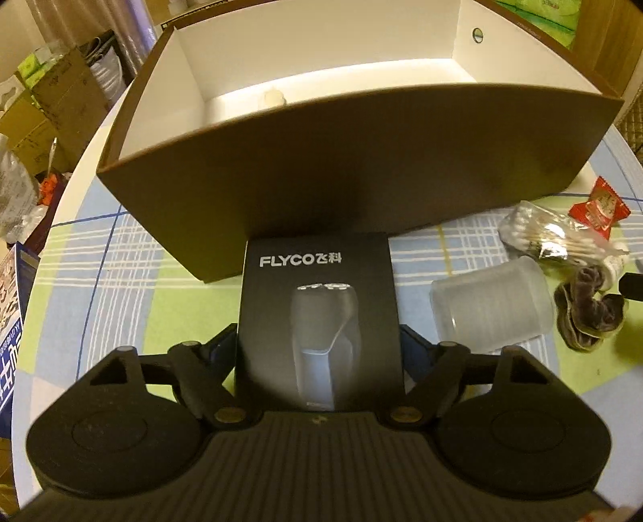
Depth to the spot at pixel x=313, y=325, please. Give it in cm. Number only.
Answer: 12.9
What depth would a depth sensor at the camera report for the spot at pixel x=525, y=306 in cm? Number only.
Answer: 14.6
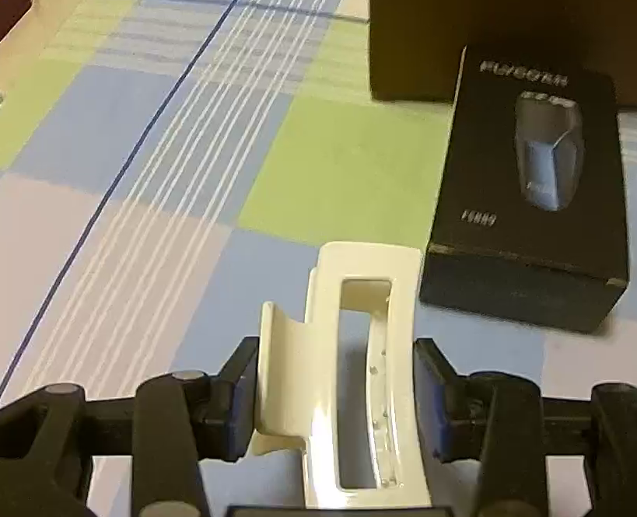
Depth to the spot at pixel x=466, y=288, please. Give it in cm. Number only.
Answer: 22.3
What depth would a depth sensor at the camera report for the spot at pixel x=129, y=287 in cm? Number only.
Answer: 25.5
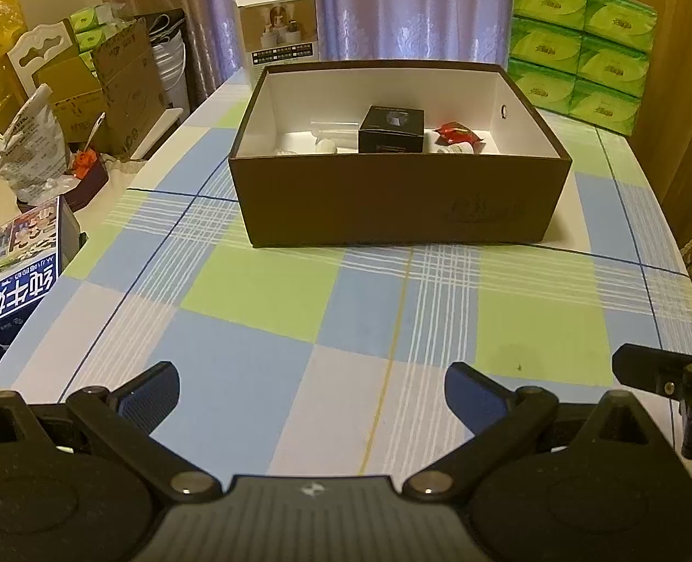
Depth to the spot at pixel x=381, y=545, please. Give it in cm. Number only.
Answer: 4.8
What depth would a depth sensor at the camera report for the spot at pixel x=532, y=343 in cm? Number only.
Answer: 35.9
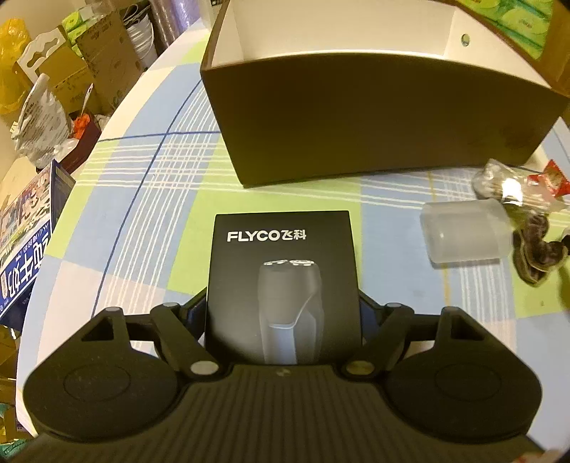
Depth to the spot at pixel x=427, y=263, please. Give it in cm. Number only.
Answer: 18.5
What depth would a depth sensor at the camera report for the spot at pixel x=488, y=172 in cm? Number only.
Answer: 18.3
